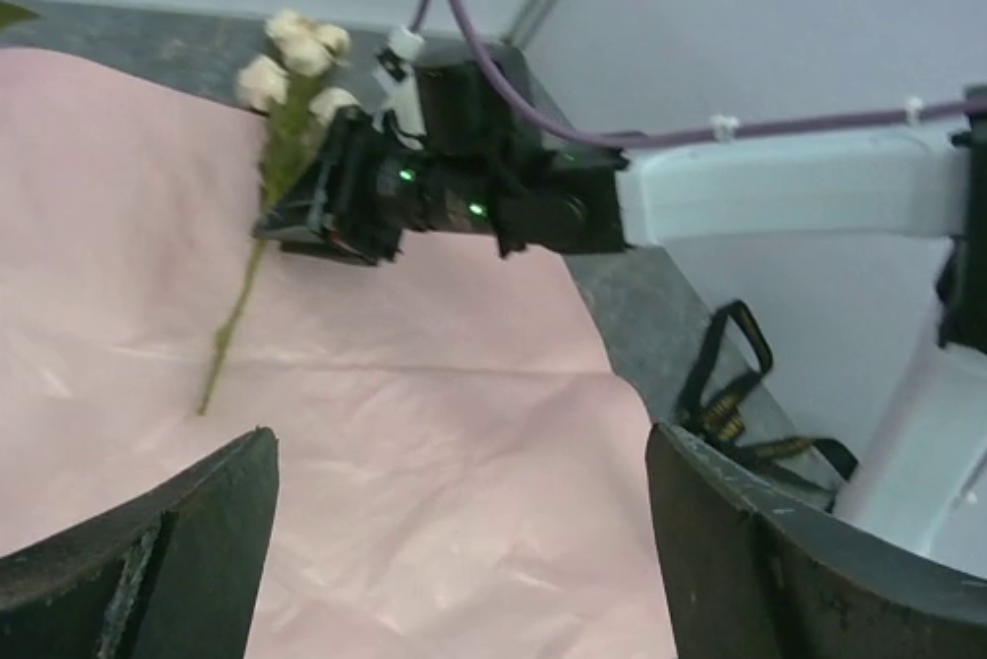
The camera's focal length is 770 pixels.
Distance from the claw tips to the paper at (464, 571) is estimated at 41.6 cm.
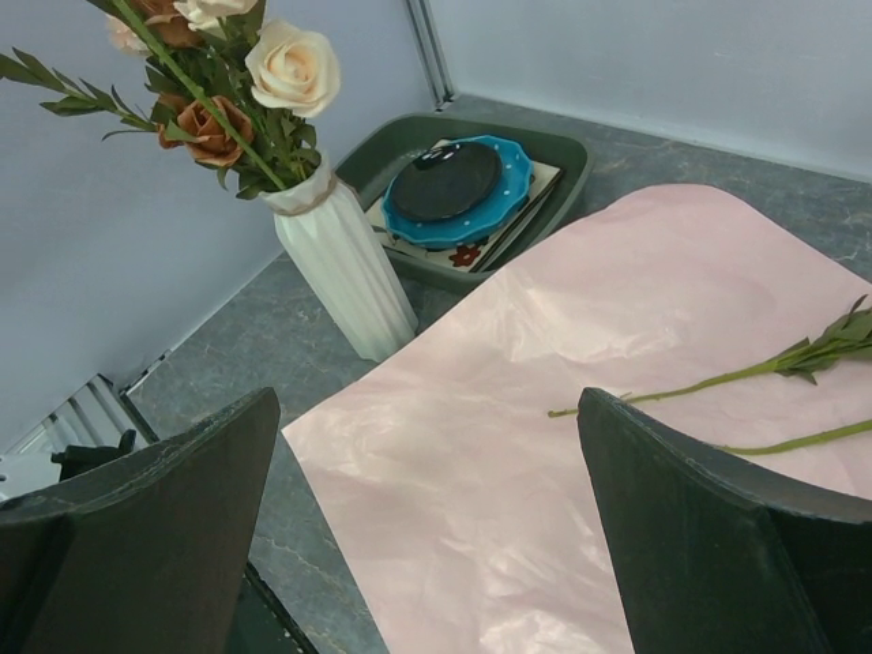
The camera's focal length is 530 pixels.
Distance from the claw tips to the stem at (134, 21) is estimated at 29.1 cm.
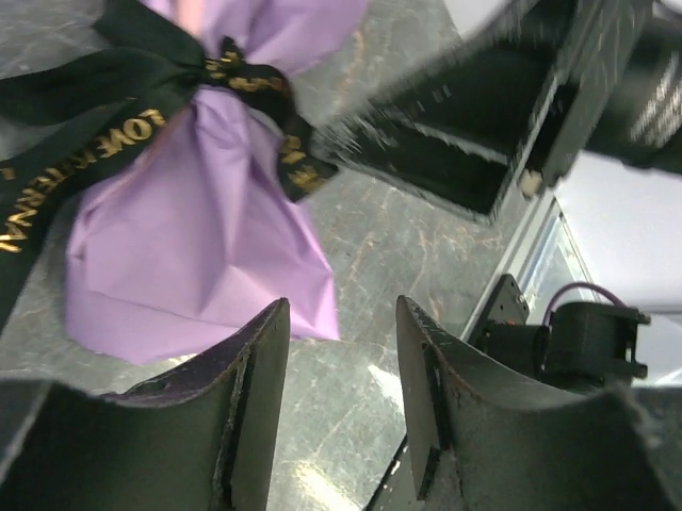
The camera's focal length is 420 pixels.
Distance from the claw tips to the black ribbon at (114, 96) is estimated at 14.8 cm.
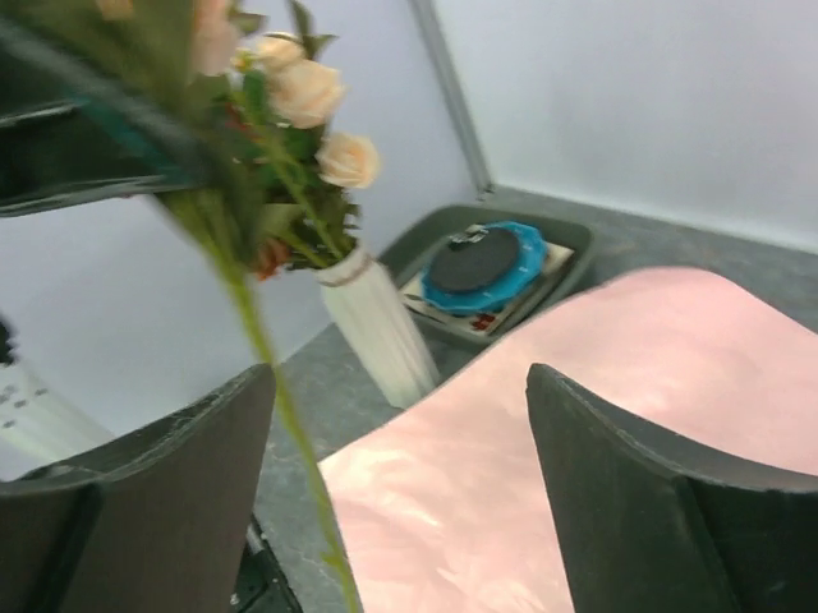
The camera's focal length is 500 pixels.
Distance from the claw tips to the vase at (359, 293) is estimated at 41.1 cm.
